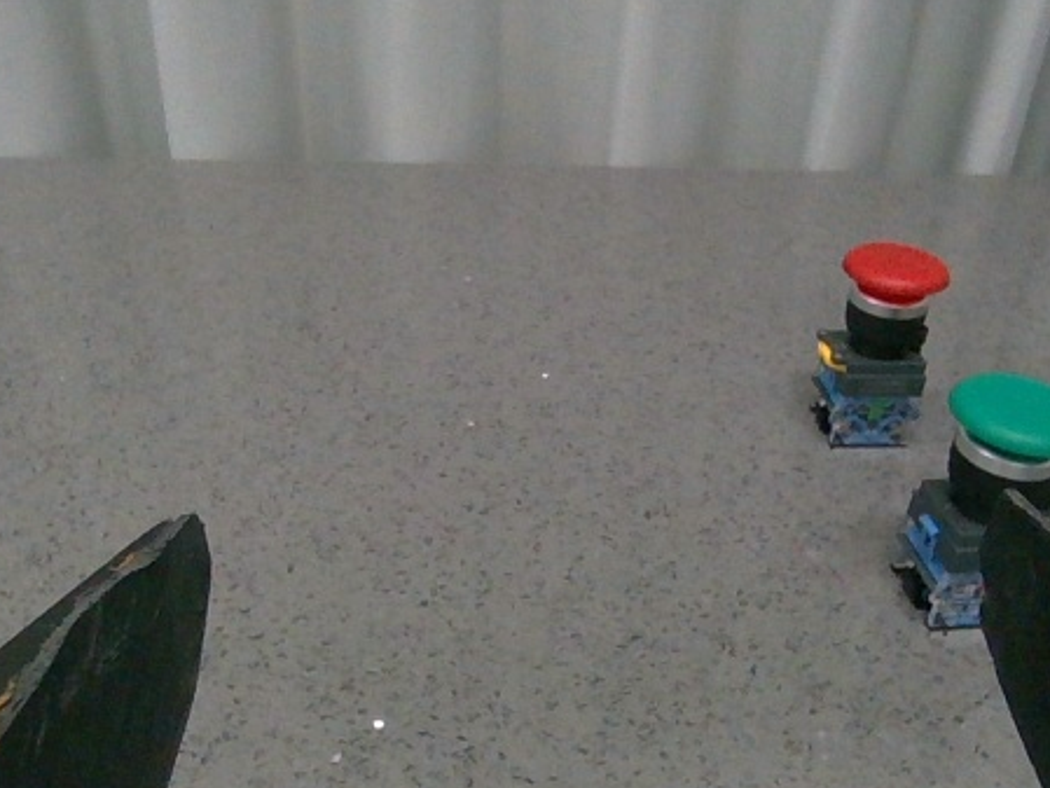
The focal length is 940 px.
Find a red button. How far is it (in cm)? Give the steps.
Position in the image: (892, 270)
Endpoints: (850, 274), (948, 274)
Size in pixels = 948 - 850 = 98 px
Actual size: about 3.4 cm
Distance from the camera = focal length * actual size / size in pixels = 940 * 3.4 / 98 = 32.6 cm
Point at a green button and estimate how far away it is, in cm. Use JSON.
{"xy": [1016, 415], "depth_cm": 26.8}
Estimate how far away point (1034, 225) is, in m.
0.591
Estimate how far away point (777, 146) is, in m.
0.676
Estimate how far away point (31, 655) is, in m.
0.074
